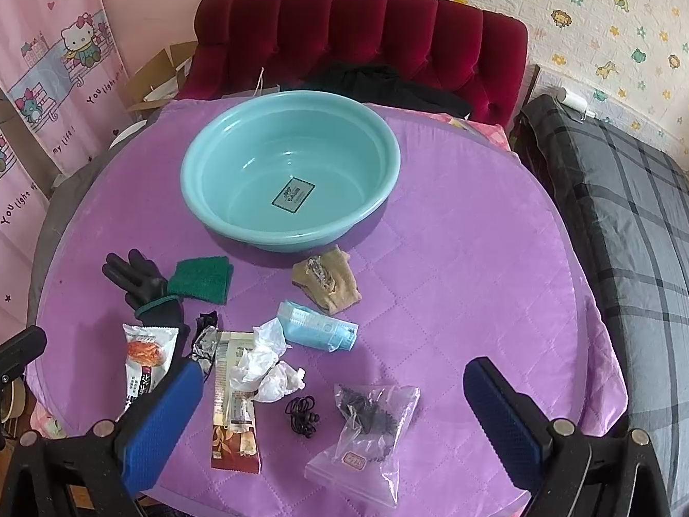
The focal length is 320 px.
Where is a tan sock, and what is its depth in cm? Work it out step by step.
Location: (325, 279)
Opposite edges: (315, 256), (340, 311)
Apparent size = √((340 − 315)² + (311 − 256)²) = 60 px
Real size ≈ 6.8 cm
Depth = focal length × real size / apparent size = 320 × 6.8 / 60 = 36.3 cm
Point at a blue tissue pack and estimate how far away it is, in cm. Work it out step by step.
Location: (305, 325)
Opposite edges: (277, 316), (353, 343)
Apparent size = √((353 − 277)² + (343 − 316)²) = 81 px
Real size ≈ 8.9 cm
Depth = focal length × real size / apparent size = 320 × 8.9 / 81 = 35.2 cm
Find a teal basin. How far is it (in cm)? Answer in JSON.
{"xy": [285, 170], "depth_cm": 46.5}
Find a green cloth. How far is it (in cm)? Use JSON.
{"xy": [205, 279], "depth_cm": 36.9}
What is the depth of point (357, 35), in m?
0.88
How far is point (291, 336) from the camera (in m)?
0.33
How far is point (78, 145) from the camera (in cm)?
95.7
